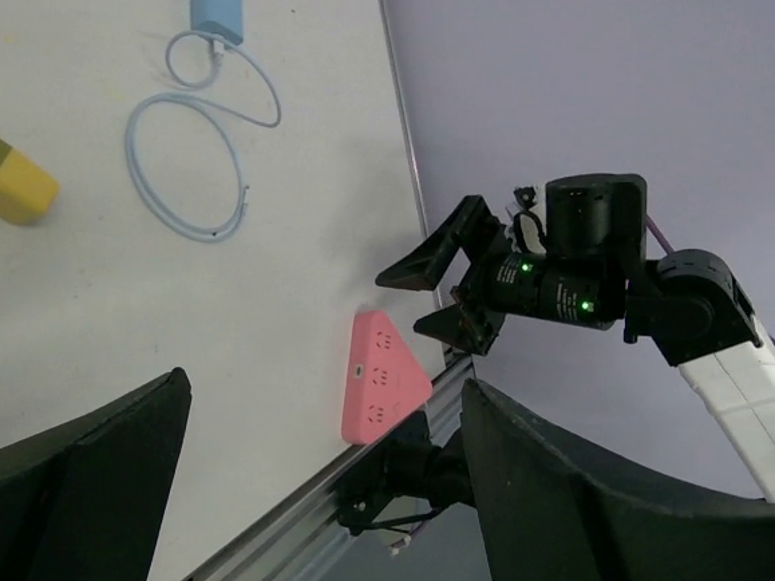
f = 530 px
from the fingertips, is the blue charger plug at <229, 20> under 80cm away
Yes.
